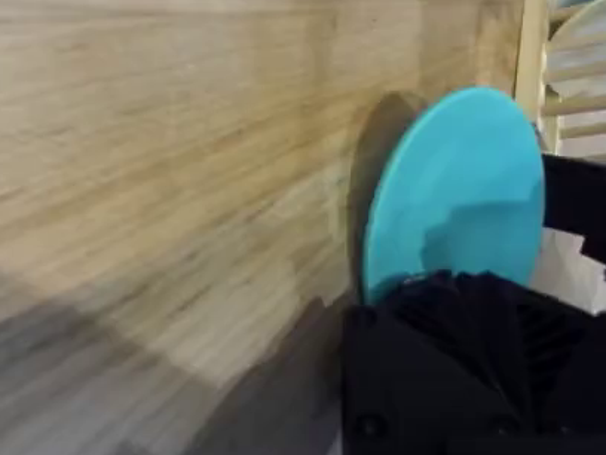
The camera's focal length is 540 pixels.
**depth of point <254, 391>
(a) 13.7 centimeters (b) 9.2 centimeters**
(a)

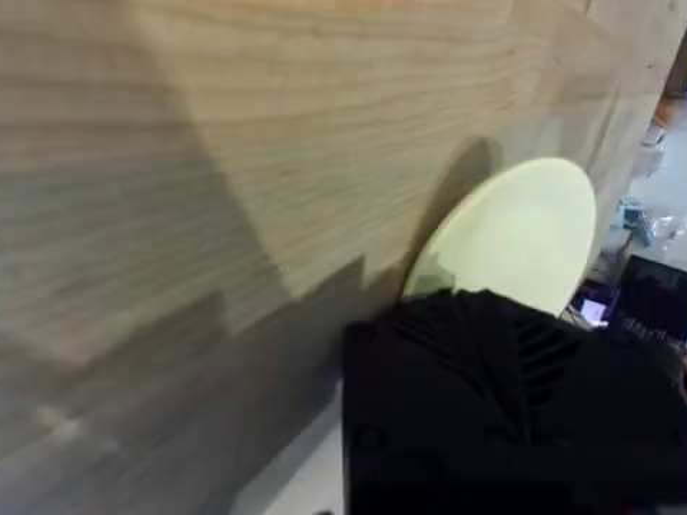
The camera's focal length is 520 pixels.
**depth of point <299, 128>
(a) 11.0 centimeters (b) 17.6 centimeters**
(a)

